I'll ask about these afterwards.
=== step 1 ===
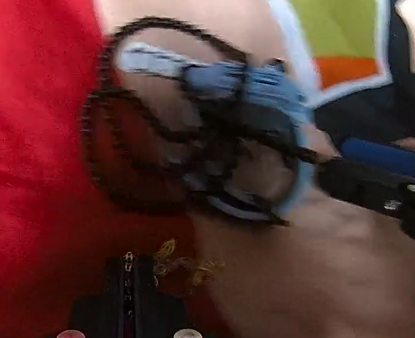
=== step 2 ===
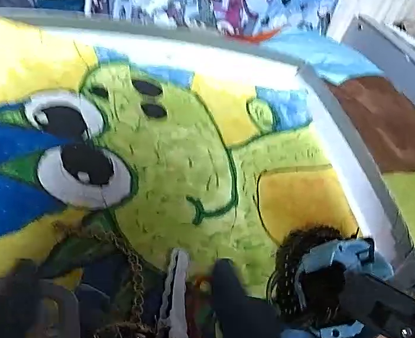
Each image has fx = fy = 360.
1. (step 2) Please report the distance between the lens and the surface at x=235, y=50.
31.9 cm
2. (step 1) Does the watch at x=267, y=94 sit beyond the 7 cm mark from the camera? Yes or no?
Yes
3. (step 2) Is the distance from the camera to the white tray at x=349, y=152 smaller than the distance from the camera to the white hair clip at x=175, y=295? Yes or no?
No
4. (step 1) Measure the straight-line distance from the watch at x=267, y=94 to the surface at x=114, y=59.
7.0 cm
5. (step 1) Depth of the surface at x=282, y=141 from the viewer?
15.2 cm
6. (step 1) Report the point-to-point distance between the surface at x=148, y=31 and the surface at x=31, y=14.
5.7 cm
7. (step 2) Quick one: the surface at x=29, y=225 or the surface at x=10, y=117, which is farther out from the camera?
The surface at x=10, y=117
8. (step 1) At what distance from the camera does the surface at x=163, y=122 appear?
15.9 cm
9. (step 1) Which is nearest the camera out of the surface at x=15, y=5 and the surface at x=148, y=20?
The surface at x=15, y=5
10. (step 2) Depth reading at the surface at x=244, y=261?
21.6 cm
